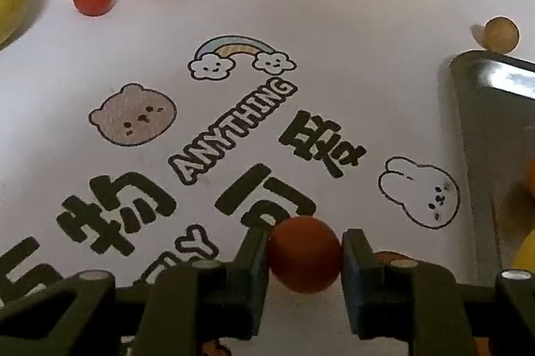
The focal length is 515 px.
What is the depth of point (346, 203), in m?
0.215
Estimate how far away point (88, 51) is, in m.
0.241
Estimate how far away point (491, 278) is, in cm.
18.8
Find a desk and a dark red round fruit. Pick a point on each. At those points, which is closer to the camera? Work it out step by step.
Desk: pixel (22, 123), depth ≈ 19.6 cm
Dark red round fruit: pixel (302, 253), depth ≈ 14.0 cm
Comparison: 14.0 < 19.6
Closer to the camera: dark red round fruit
